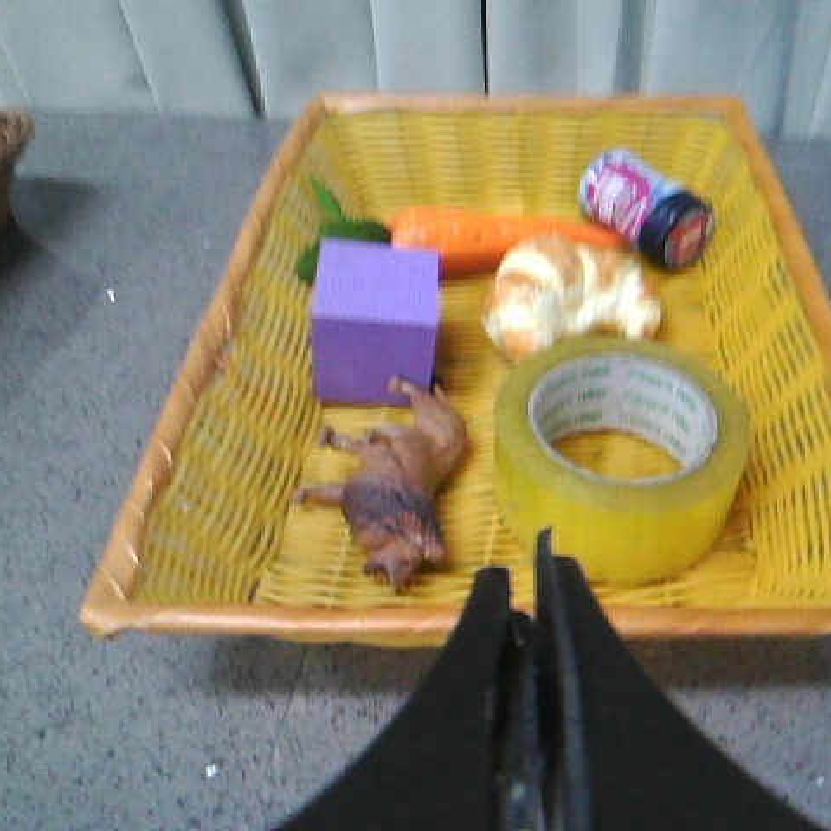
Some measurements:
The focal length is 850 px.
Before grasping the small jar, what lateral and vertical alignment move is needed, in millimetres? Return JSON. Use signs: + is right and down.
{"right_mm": 62, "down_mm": -3}
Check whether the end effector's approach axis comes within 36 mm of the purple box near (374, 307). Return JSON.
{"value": false}
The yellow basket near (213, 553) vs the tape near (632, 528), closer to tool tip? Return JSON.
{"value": "tape"}
